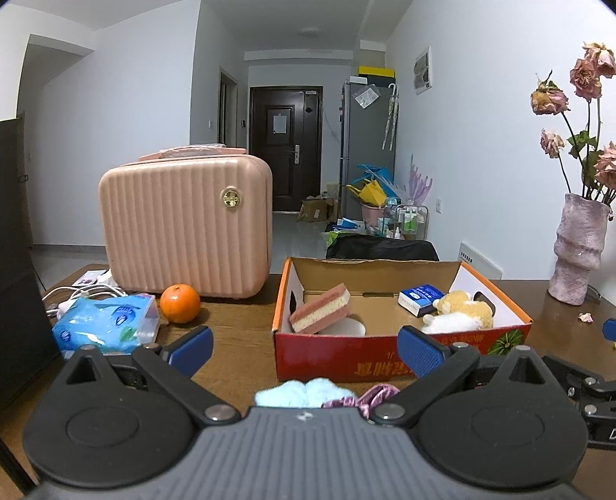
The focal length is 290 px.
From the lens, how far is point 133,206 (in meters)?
0.403

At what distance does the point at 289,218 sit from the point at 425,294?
13.110 feet

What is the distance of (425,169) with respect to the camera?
196.9 centimetres

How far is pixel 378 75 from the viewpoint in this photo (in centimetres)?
260.2

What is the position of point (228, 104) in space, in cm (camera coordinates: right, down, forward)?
(-108.6, -201.1, 354.2)

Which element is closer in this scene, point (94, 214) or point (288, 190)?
point (94, 214)

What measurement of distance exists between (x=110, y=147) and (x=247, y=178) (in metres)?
2.875

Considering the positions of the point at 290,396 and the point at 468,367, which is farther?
the point at 290,396

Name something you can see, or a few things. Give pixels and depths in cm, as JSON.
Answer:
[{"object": "box", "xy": [346, 358], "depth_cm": 28.4}, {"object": "bench", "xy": [238, 327], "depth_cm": 39.9}, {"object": "purple scrunchie", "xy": [370, 397], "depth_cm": 23.6}, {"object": "orange", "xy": [180, 303], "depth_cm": 38.1}, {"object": "pink-and-cream sponge", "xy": [321, 314], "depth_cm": 32.1}, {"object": "light blue cloth", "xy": [304, 393], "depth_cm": 24.0}]

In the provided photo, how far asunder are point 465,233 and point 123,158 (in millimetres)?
2974

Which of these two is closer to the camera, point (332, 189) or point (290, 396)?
point (290, 396)

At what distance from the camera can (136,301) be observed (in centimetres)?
33.6

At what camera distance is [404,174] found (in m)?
2.481

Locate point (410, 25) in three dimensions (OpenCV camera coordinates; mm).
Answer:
(920, -2016, 1894)

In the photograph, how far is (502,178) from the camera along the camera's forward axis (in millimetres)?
1034

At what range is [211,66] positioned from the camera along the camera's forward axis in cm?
254.8

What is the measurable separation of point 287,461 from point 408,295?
43.9 cm

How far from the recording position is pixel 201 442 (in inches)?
1.81
